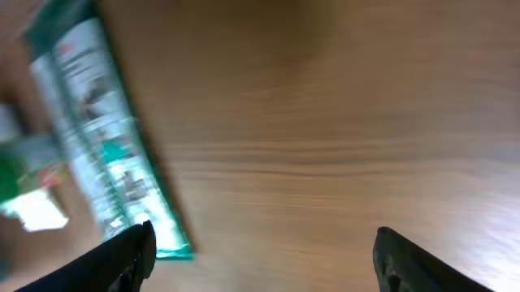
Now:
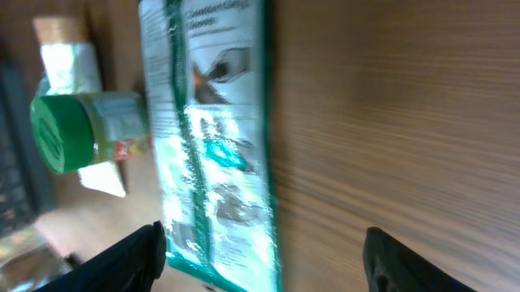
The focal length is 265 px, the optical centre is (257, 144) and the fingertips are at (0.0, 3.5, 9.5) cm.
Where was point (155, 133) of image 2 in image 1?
[69, 156]
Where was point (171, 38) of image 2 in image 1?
[57, 84]
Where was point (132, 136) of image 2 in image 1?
[50, 164]
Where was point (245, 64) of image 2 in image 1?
[106, 87]
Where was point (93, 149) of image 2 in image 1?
[19, 182]
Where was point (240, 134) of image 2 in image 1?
[120, 131]
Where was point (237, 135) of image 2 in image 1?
[118, 133]
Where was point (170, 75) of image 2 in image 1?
[64, 109]
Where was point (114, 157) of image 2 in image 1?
[39, 184]
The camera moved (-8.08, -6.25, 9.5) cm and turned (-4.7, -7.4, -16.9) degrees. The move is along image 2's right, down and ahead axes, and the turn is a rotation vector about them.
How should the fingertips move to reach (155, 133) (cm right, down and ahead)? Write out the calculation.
In image 1: (69, 156)
Lens distortion: small
Corrected for the turn = (69, 156) rotated by (4.7, 7.4, 16.9) degrees = (122, 88)
Shift in y = 88 - 133 = -45 px
Pixels from centre = 88 - 144 = -56 px
Depth = (focal length * move down - pixels from centre * move ahead) / shift = (265 * (-6.25) - (-56) * 9.5) / (-45) = (-1656.25 - (-532)) / (-45) = -1124.25 / (-45) = 25.0 cm
Right of the camera = (x - centre x) * depth / focal length = (155 - 257) * 25.0 / 265 = -9.6 cm
Down from the camera = (y - centre y) * depth / focal length = (133 - 144) * 25.0 / 265 = -1.0 cm
Offset = (right, down, depth) - fingertips = (-9.6, -1.0, 25.0) - (0.0, 3.5, 9.5) = (-9.6, -4.5, 15.5) cm
Between the fingers? no
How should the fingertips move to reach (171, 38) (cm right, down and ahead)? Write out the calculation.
In image 1: (57, 84)
Lens distortion: small
Corrected for the turn = (57, 84) rotated by (4.7, 7.4, 16.9) degrees = (128, 18)
Shift in x = 128 - 171 = -43 px
Pixels from centre = 128 - 257 = -129 px
Depth = (focal length * move right - pixels from centre * move ahead) / shift = (265 * (-8.08) - (-129) * 9.5) / (-43) = (-2141.2 - (-1225.5)) / (-43) = -915.7 / (-43) = 21.3 cm
Right of the camera ~ -7.0 cm
Down from the camera ~ -8.6 cm
Offset = (right, down, depth) - fingertips = (-7.0, -8.6, 21.3) - (0.0, 3.5, 9.5) = (-7.0, -12.1, 11.8) cm
Between the fingers? no
